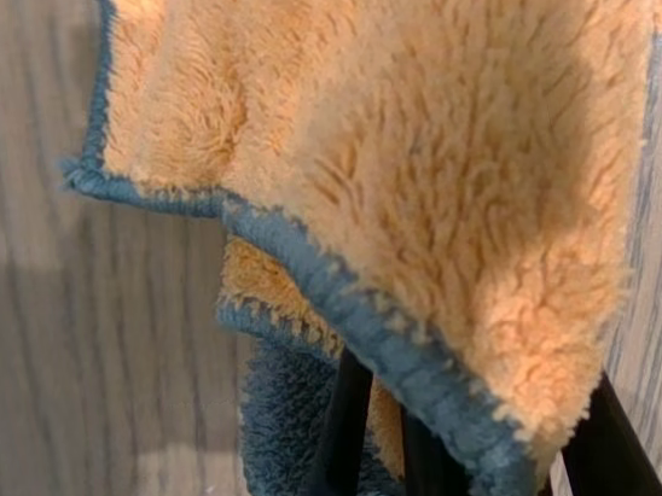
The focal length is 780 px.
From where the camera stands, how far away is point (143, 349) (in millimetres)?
185

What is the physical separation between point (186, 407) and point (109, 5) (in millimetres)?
96

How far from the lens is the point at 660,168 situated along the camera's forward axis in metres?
0.172

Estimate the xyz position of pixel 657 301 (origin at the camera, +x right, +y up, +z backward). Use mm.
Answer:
(81, -13, -188)

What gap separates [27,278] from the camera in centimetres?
17.6

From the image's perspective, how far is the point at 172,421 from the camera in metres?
0.194

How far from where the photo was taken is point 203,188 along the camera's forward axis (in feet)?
0.447

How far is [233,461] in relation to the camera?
0.201 meters

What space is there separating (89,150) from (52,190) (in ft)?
0.062

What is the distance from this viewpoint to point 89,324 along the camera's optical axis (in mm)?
181

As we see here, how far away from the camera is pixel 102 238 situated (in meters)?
0.174

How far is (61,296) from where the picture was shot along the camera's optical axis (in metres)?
0.178

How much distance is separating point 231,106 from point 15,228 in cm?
6.9

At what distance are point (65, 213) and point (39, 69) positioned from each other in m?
0.030

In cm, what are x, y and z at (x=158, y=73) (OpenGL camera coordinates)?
(-2.9, 3.0, -13.6)

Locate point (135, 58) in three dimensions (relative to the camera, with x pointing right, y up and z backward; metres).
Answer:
(-0.034, 0.034, -0.143)
